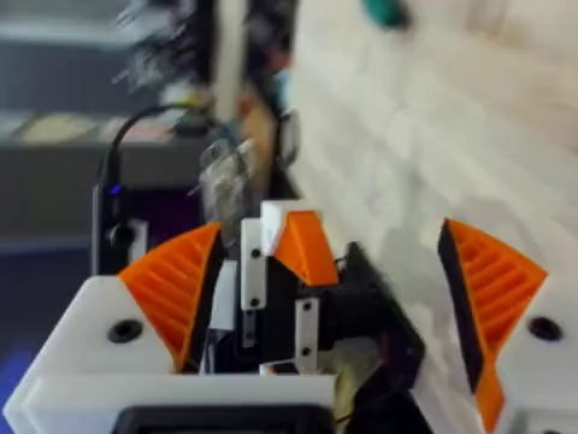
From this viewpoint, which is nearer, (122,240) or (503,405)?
(503,405)

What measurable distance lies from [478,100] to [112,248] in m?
0.331

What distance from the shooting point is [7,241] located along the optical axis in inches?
121.17

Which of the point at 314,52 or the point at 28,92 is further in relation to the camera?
the point at 28,92

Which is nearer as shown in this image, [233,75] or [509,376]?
[509,376]

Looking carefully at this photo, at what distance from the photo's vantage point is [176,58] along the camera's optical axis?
3.179m

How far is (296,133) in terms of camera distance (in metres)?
0.843

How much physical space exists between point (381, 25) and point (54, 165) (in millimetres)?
2881

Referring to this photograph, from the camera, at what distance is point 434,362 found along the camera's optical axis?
0.438 meters

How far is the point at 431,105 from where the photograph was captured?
0.424m

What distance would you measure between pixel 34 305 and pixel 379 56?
9.333ft

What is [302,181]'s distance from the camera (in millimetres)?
822

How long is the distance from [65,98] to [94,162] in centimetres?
167.3

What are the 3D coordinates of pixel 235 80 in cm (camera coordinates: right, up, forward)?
(-24.1, 62.3, 201.9)

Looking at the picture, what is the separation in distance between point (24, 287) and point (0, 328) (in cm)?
33.8

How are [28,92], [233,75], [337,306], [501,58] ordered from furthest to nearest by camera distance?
[28,92], [233,75], [337,306], [501,58]

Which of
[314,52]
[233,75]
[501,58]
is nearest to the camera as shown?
[501,58]

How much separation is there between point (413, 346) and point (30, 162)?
9.787ft

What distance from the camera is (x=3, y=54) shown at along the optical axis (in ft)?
13.310

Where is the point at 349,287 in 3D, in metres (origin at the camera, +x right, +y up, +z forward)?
(0.077, -0.089, 0.551)

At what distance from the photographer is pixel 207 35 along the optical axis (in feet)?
8.998

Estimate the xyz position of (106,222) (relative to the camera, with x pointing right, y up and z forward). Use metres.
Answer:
(-0.150, -0.004, 0.377)

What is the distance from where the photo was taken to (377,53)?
52.6cm
